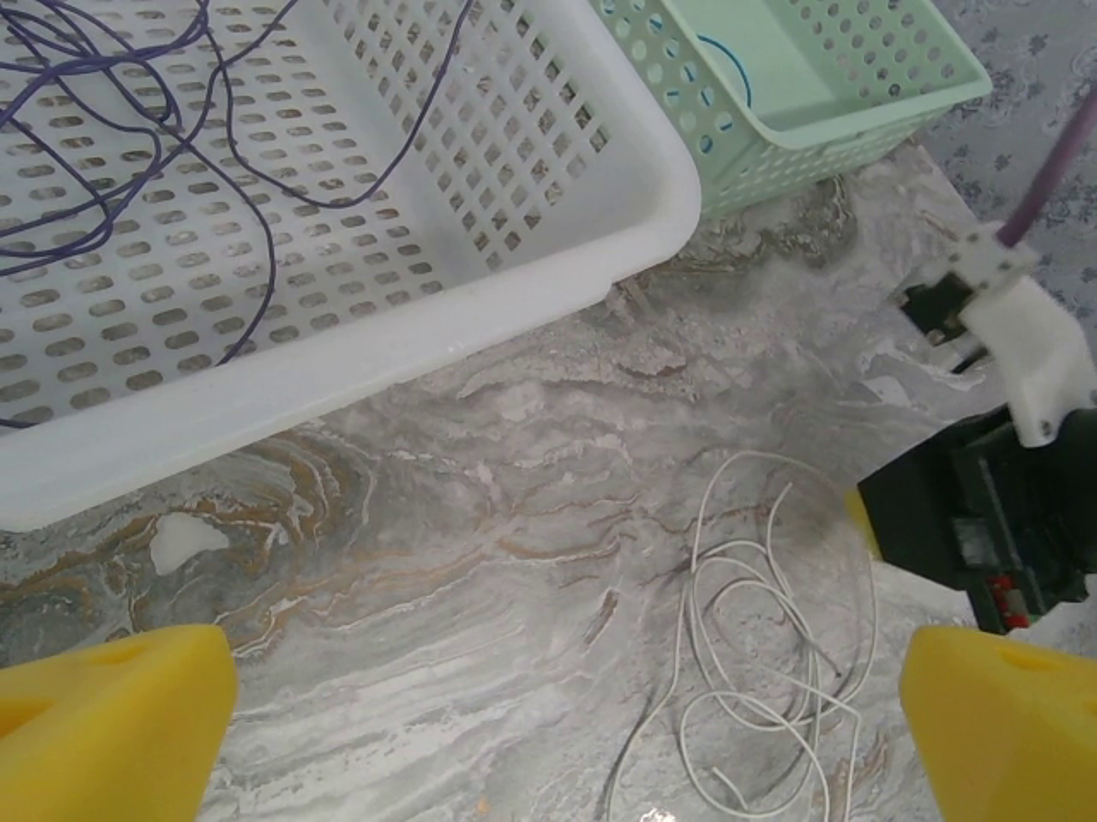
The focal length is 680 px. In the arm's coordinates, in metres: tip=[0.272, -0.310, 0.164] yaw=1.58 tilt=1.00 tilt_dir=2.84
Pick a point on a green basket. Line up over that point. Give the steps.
Green basket: at (806, 146)
Where the gripper would land: (371, 721)
Offset right in the picture ≈ 0.146 m
Offset up in the picture ≈ 0.233 m
Picture right, in the arm's axes = (cos(yaw), sin(yaw)) = (cos(1.58), sin(1.58)) = (-0.009, 1.000)
Picture up, in the arm's axes = (-sin(yaw), cos(yaw)) = (-1.000, -0.009)
Move = offset right · picture right + offset up · picture up = 0.146 · (-0.009, 1.000) + 0.233 · (-1.000, -0.009) = (-0.234, 0.144) m
Goal = tip + move = (0.272, -0.310) + (-0.234, 0.144) = (0.038, -0.166) m
Distance to move = √((-0.234)² + 0.144²) = 0.275 m
Lined up before the move (within 0.02 m)? 0.275 ≥ 0.02, so no
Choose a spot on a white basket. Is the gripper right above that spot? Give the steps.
White basket: at (429, 343)
Where the gripper would land: (371, 721)
Offset right in the picture ≈ -0.015 m (measured in the arm's xy plane; from this camera angle, the point appears right of the landing spot)
Offset up in the picture ≈ 0.073 m
Picture right, in the arm's axes = (cos(yaw), sin(yaw)) = (cos(1.58), sin(1.58)) = (-0.009, 1.000)
Picture up, in the arm's axes = (-sin(yaw), cos(yaw)) = (-1.000, -0.009)
Move = offset right · picture right + offset up · picture up = -0.015 · (-0.009, 1.000) + 0.073 · (-1.000, -0.009) = (-0.073, -0.016) m
Goal = tip + move = (0.272, -0.310) + (-0.073, -0.016) = (0.199, -0.326) m
Distance to move = √((-0.073)² + (-0.016)²) = 0.075 m
Lined up (within 0.02 m)? 0.075 ≥ 0.02, so no
